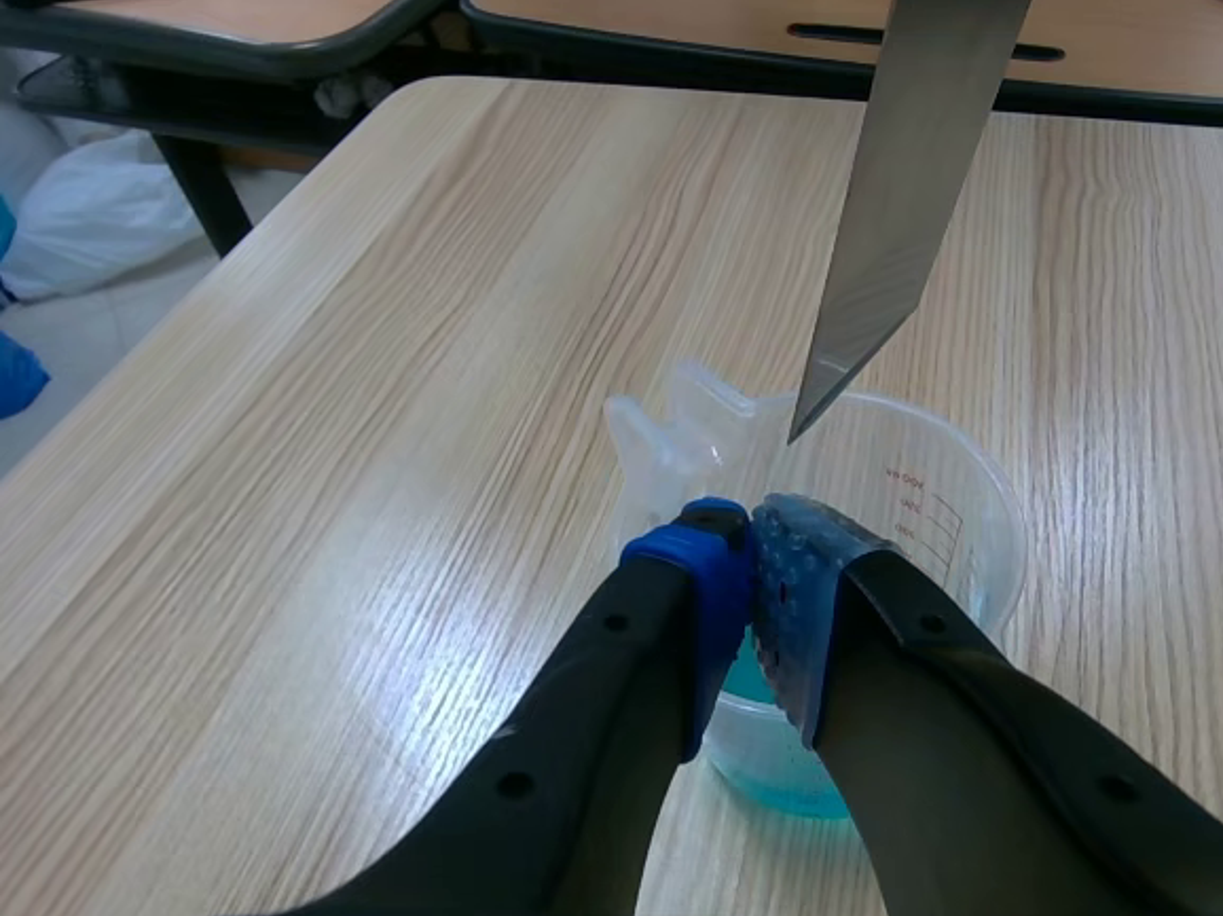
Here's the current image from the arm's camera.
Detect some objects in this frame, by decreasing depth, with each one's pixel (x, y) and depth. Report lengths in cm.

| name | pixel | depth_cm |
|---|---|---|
| white plastic bag | [111, 208] | 173.4 |
| blue plastic object | [24, 377] | 154.0 |
| blue plastic object | [722, 572] | 9.9 |
| blue plastic object | [805, 544] | 9.3 |

